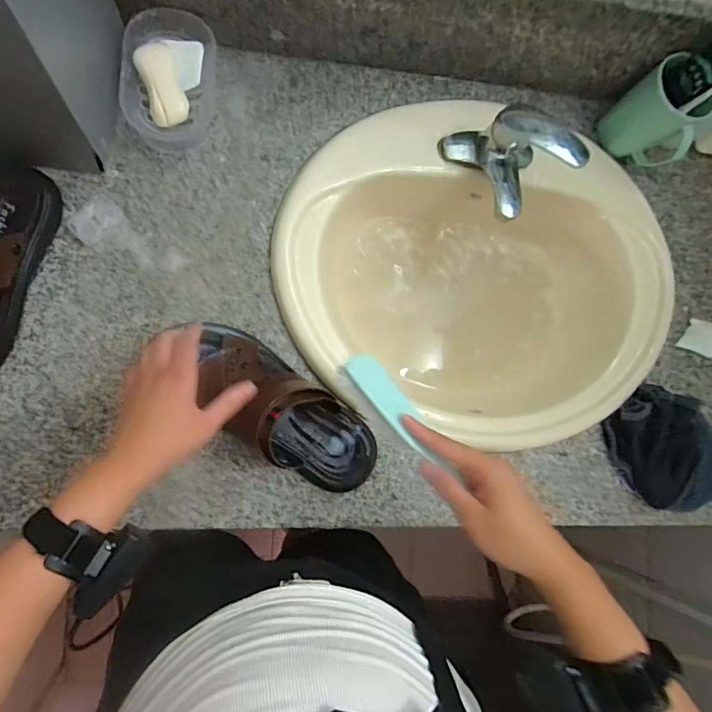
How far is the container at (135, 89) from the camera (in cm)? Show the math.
Edge pixels: (170, 8), (164, 151)
True span ≈ 17.0 cm
Span in the image = sqrt((170 - 164)^2 + (151 - 8)^2) = 143 px
Focal length ≈ 480 px
Depth = focal length * true span / span in the image = 480 * 17.0 / 143 = 57.1 cm
